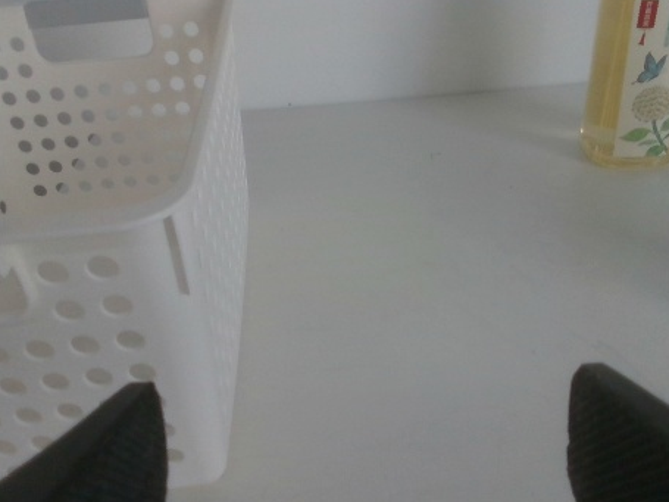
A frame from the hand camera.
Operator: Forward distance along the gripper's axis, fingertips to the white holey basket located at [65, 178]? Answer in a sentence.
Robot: The fingertips would draw even with the white holey basket located at [65, 178] after a forward move of 34.0cm.
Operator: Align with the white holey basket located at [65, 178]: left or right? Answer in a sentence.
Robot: To bring the tool in line with the white holey basket located at [65, 178], nudge it left.
